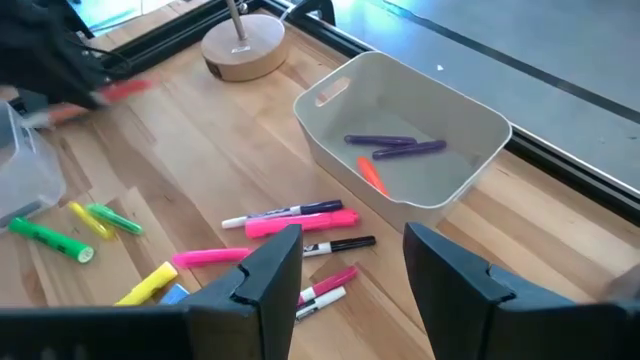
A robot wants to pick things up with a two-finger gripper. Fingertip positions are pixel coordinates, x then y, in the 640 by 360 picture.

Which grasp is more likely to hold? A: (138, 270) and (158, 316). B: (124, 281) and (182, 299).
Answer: A

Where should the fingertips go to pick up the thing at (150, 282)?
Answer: [[126, 312], [182, 261]]

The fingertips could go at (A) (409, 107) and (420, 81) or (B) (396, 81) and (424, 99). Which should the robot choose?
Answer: A

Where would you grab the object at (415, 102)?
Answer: [[354, 217], [366, 167]]

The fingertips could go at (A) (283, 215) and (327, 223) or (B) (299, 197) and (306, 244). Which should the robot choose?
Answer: B

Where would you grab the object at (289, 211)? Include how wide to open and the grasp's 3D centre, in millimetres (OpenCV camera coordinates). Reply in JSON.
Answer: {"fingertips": [[288, 202], [289, 236]], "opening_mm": 43, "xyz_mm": [-42, 43, 363]}

